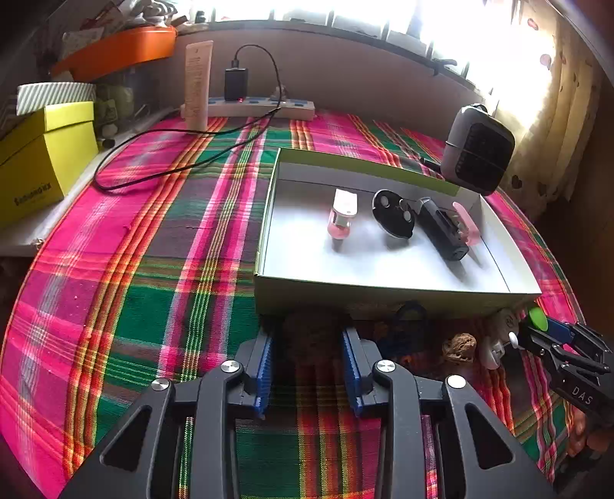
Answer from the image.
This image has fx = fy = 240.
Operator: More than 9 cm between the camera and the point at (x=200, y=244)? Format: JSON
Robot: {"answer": true}
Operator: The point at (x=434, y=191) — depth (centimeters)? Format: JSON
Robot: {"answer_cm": 22.8}
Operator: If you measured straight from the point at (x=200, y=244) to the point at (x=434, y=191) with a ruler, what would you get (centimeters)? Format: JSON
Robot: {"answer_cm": 23.9}
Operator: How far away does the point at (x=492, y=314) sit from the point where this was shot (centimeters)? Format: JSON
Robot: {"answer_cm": 14.6}
